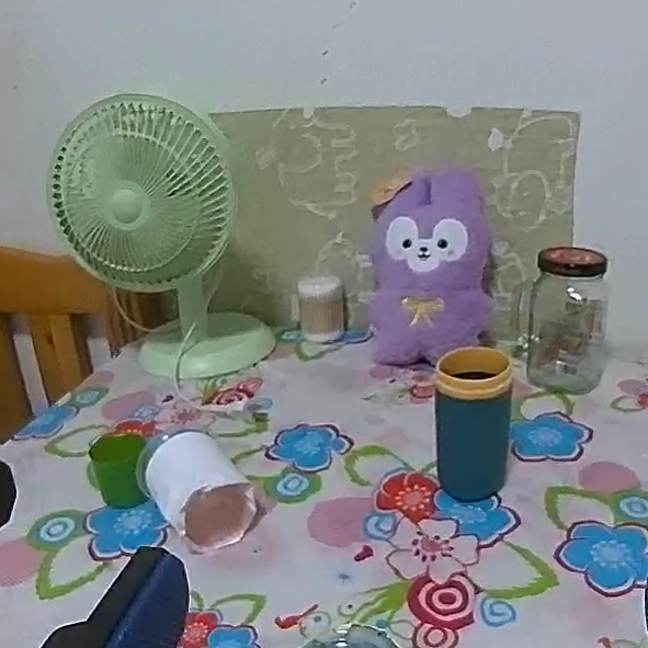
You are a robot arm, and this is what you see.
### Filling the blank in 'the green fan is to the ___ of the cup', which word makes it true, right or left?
left

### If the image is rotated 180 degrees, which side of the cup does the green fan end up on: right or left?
right

